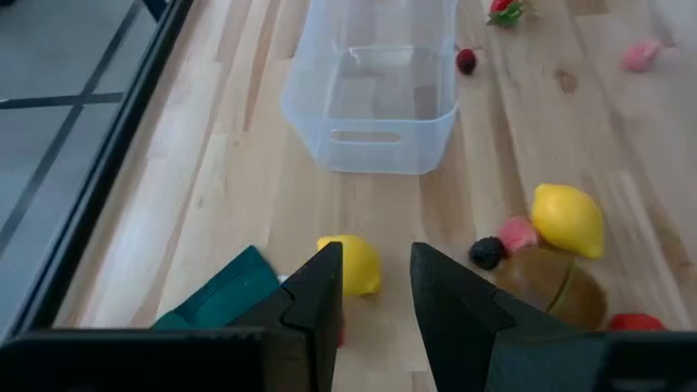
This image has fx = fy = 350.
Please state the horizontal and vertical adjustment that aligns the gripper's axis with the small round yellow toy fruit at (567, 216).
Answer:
14.5 cm right; 4.2 cm down
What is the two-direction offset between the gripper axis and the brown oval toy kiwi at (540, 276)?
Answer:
11.3 cm right; 6.9 cm down
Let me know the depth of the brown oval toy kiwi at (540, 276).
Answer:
22.8 cm
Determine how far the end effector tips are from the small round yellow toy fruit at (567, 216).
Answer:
20.4 cm
